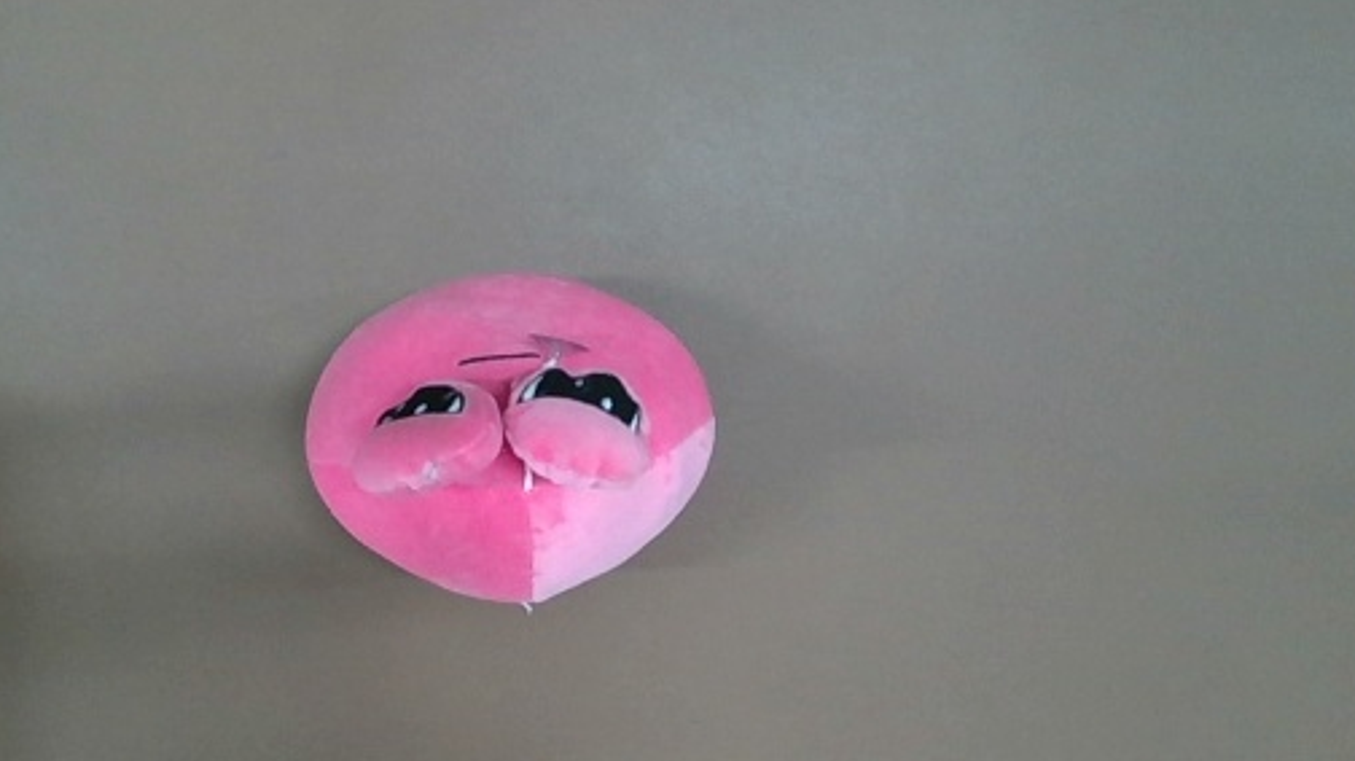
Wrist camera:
**Question:** What's the camera depth reading for the bright pink toy? Roughly is fine. Don't use digits.
**Answer:** sixteen inches

**Question:** Does the bright pink toy stretch wider than 3 inches?
**Answer:** yes

